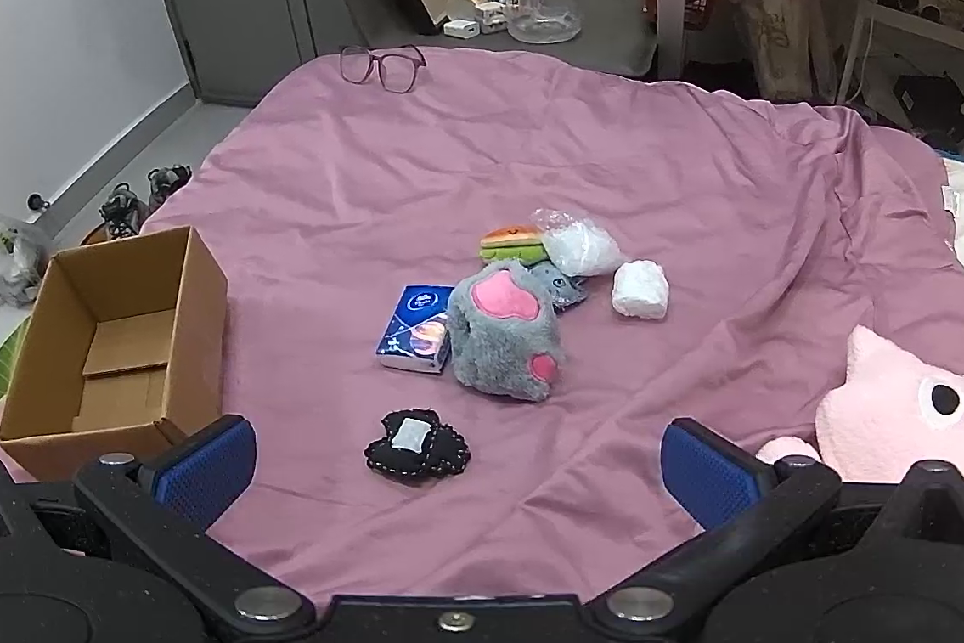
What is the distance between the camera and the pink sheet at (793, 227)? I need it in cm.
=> The depth is 54.8cm.
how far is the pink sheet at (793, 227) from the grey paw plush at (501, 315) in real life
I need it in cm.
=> They're about 32.4cm apart.
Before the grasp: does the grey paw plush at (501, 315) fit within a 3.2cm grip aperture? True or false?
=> false
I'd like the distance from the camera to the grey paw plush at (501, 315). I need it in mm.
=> Roughly 429mm.
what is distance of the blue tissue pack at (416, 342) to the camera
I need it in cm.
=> Depth: 48.6cm.
